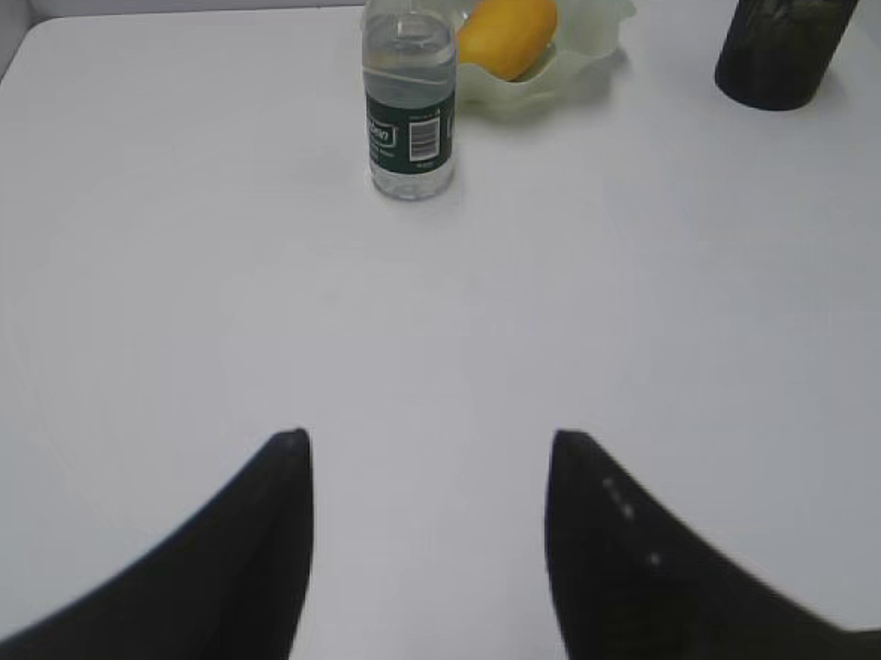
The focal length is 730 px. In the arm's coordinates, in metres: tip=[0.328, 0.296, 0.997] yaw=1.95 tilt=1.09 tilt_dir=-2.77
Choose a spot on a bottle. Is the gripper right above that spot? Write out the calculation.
Bottle: pixel (409, 51)
Spot straight below the gripper: below the picture
Offset right in the picture ≈ -0.004 m
Offset up in the picture ≈ 0.335 m
Picture right, in the arm's axes = (cos(yaw), sin(yaw)) = (cos(1.95), sin(1.95)) = (-0.370, 0.929)
Picture up, in the arm's axes = (-sin(yaw), cos(yaw)) = (-0.929, -0.370)
Move = offset right × picture right + offset up × picture up = -0.004 × (-0.370, 0.929) + 0.335 × (-0.929, -0.370) = (-0.310, -0.128) m
Goal = tip + move = (0.328, 0.296) + (-0.310, -0.128) = (0.018, 0.168) m
Length of the move = √((-0.310)² + (-0.128)²) = 0.335 m
Lined up (within 0.02 m)? 0.335 ≥ 0.02, so no
